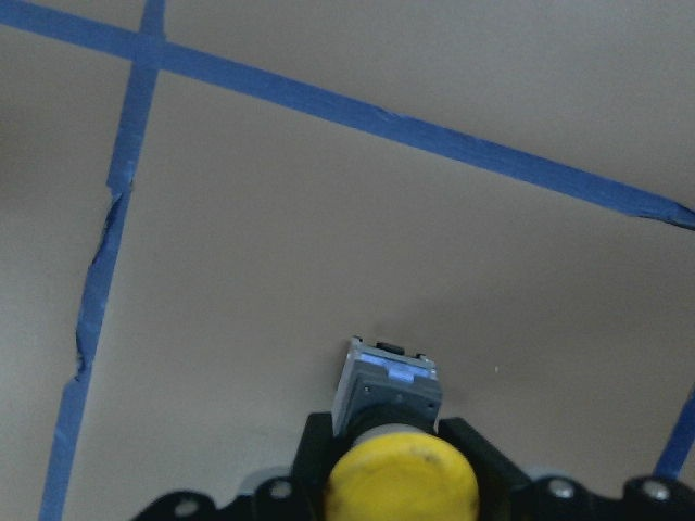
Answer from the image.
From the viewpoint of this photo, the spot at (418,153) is eighteen centimetres away.
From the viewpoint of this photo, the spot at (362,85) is eighteen centimetres away.
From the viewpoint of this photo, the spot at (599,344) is nineteen centimetres away.
